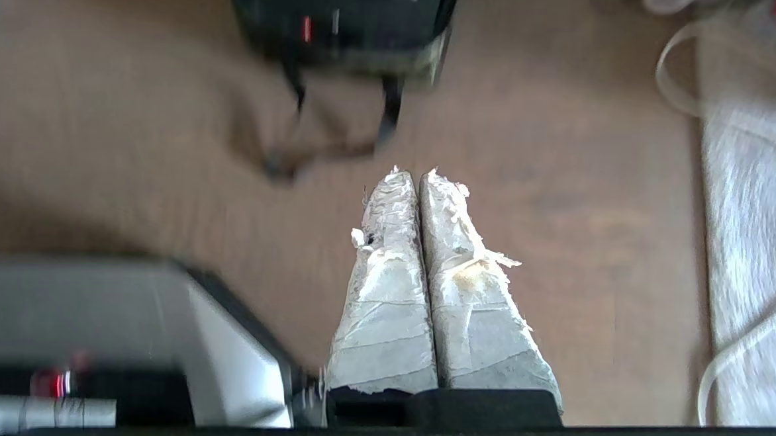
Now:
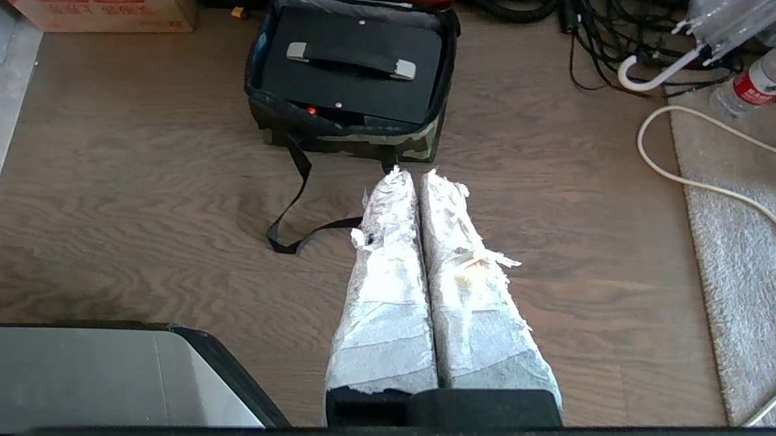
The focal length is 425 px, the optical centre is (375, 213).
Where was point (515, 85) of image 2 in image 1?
[530, 0]
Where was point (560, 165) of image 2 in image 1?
[572, 92]
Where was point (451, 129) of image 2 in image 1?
[457, 46]
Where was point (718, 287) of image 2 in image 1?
[721, 224]
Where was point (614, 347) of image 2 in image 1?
[610, 279]
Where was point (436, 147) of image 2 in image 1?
[440, 69]
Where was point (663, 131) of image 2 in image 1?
[687, 55]
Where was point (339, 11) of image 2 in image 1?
out of view
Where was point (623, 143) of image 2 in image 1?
[641, 69]
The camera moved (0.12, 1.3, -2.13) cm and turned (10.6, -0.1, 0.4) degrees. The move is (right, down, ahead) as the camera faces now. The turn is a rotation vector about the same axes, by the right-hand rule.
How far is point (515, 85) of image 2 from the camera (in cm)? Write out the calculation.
Match in image 1: (530, 0)
Lens distortion: small
Corrected for the turn = (530, 0) rotated by (-10.6, 0.1, -0.4) degrees = (519, 90)
Parallax in y = 90 − 85 = 5 px, too small to triangulate
Depth by eye ≈ 78.7 cm
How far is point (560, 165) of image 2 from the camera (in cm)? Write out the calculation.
Match in image 1: (572, 92)
Lens distortion: small
Corrected for the turn = (572, 92) rotated by (-10.6, 0.1, -0.4) degrees = (566, 172)
Parallax in y = 172 − 165 = 7 px, too small to triangulate
Depth by eye ≈ 73.9 cm
